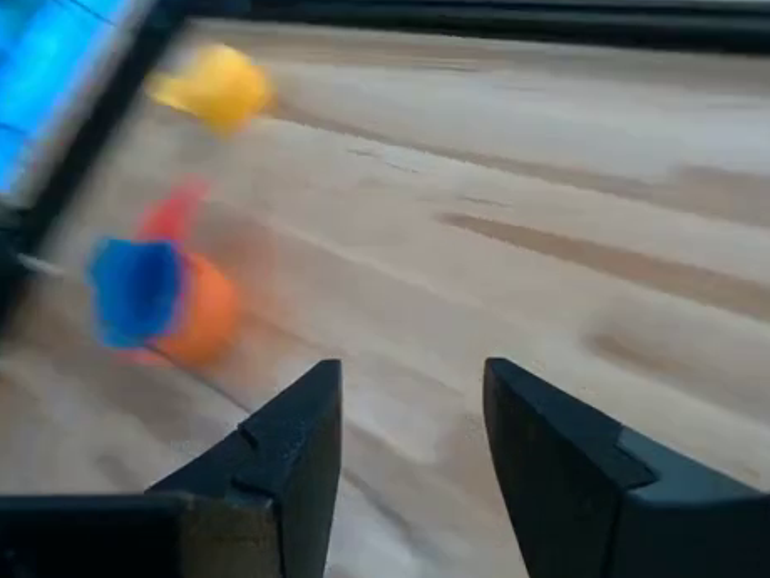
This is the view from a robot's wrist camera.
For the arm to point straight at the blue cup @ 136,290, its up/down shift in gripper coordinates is 0.079 metres down.
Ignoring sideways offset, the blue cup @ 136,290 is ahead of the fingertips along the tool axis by 0.255 metres.
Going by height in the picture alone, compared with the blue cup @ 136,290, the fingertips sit lower.
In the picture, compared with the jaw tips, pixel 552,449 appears lower.
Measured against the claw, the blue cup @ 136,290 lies left.
